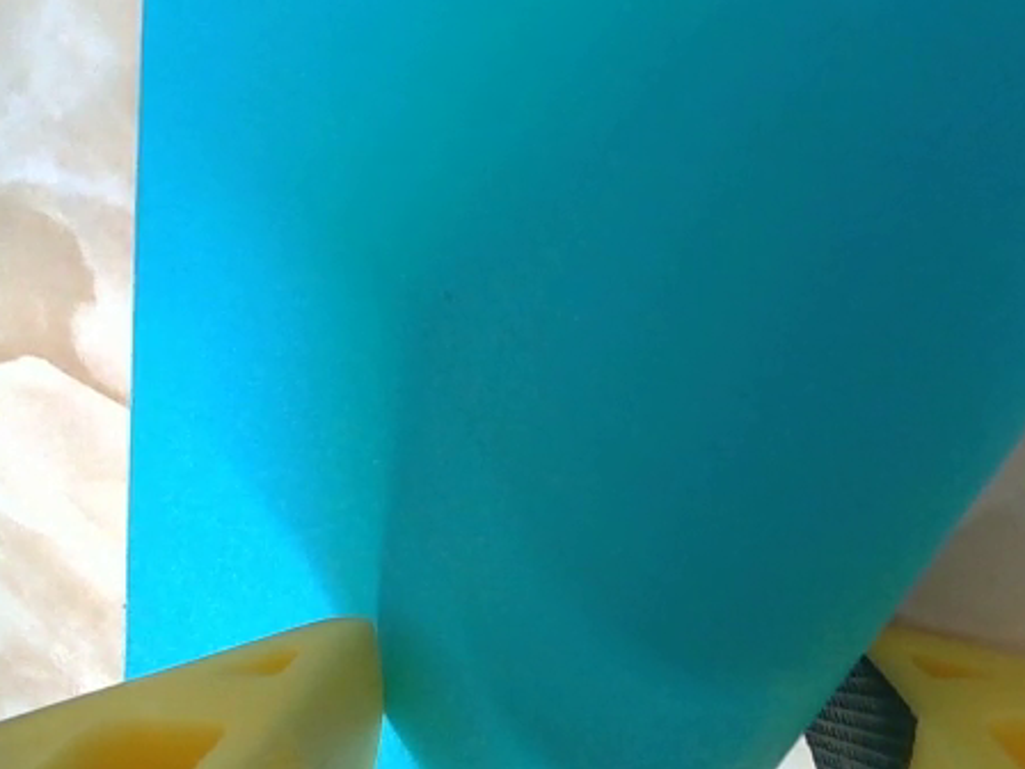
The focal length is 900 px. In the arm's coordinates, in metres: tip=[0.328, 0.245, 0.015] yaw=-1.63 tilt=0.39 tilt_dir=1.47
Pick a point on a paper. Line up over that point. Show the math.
Paper: at (625, 220)
Going straight down, the gripper lands at: (608, 661)
Offset right in the picture ~ 0.001 m
Offset up in the picture ~ 0.048 m
Picture right, in the arm's axes = (cos(yaw), sin(yaw)) = (cos(-1.63), sin(-1.63)) = (-0.059, -0.998)
Picture up, in the arm's axes = (-sin(yaw), cos(yaw)) = (0.998, -0.059)
Move = offset right * picture right + offset up * picture up = 0.001 * (-0.059, -0.998) + 0.048 * (0.998, -0.059) = (0.048, -0.004) m
Target = tip + move = (0.328, 0.245) + (0.048, -0.004) = (0.376, 0.241) m
Length of the move = sqrt(0.048**2 + (-0.004)**2) = 0.048 m
Lined up already (within 0.02 m)? 0.048 >= 0.02, so no
